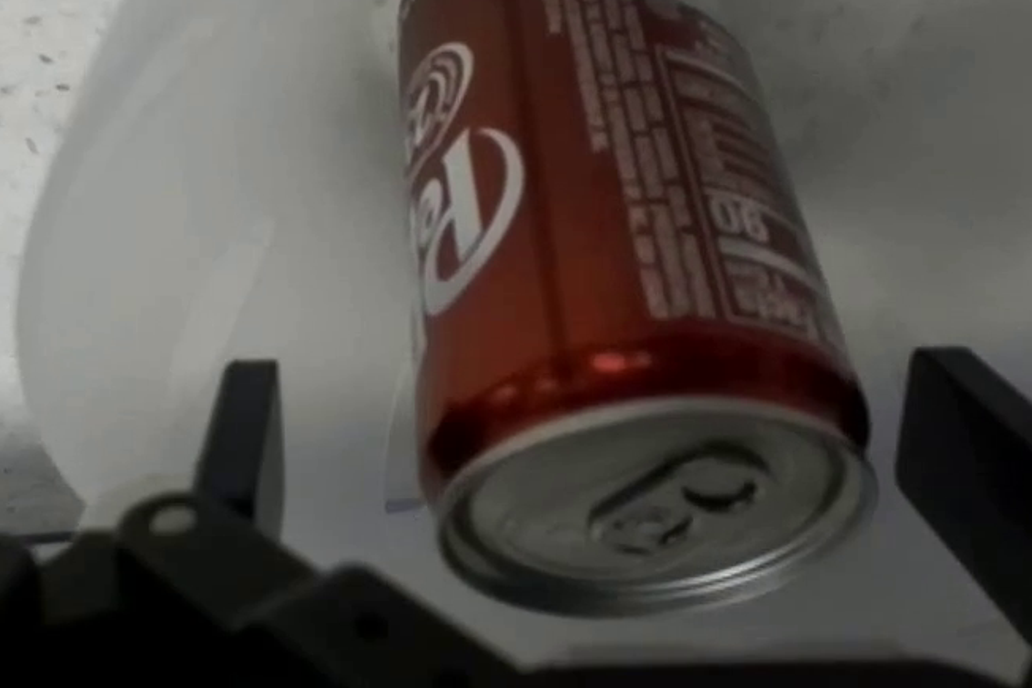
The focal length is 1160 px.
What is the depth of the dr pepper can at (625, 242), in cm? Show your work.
Actual span: about 5.4 cm
Opposite edges: (415, 313), (790, 188)
Apparent span = sqrt((790 - 415)^2 + (313 - 188)^2) = 395 px
Distance = focal length * actual span / apparent span = 1160 * 5.4 / 395 = 15.9 cm
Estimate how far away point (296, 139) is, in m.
0.221
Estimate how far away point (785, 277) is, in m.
0.143
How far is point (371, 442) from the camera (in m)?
0.253
